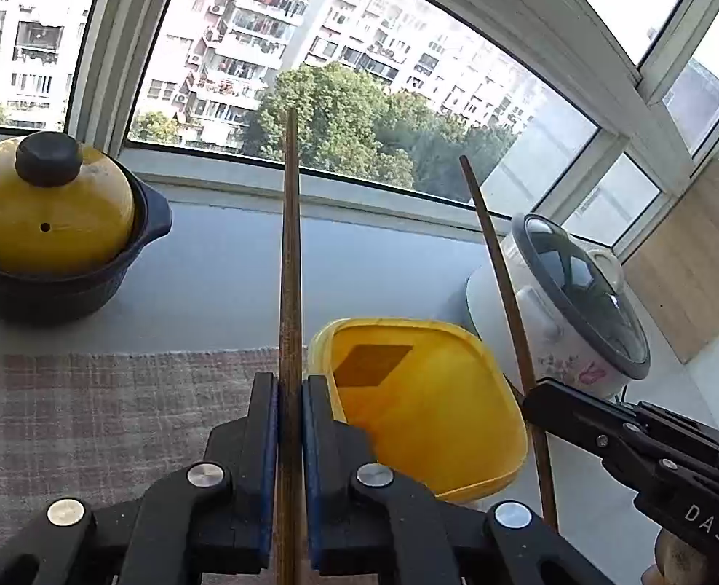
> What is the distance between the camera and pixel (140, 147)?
446 mm
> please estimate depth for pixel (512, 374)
503 mm
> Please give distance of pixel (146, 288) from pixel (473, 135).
558 mm
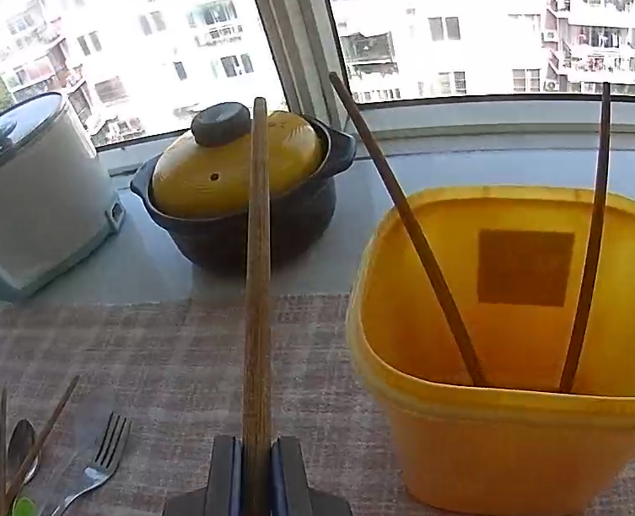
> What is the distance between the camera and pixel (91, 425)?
346 mm
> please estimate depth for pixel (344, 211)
479 mm
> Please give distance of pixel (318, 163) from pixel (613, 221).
246 mm
